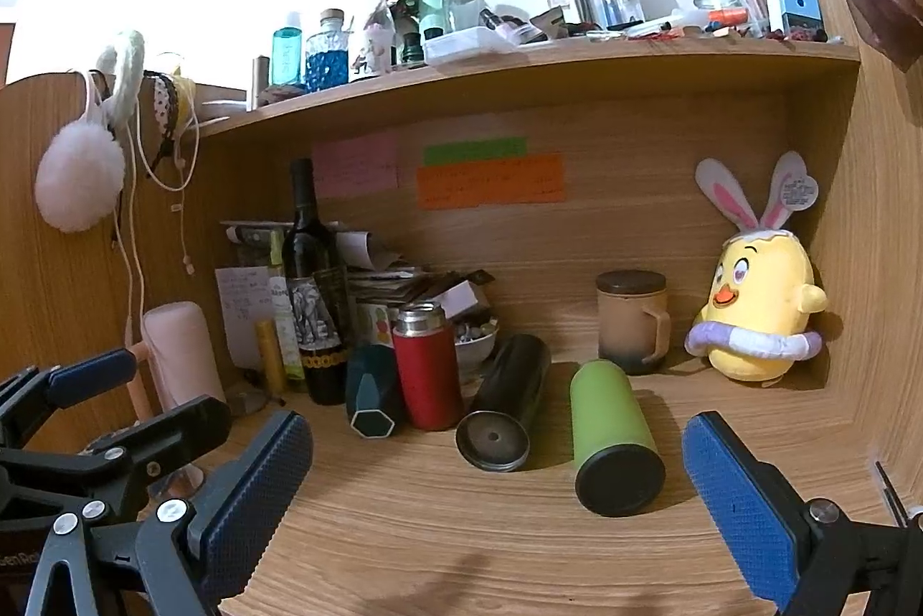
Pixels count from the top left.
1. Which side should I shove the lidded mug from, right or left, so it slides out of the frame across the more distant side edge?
right
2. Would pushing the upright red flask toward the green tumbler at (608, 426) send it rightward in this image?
yes
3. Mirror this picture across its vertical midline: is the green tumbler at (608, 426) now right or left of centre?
left
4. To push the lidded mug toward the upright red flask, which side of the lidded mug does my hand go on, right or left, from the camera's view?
right
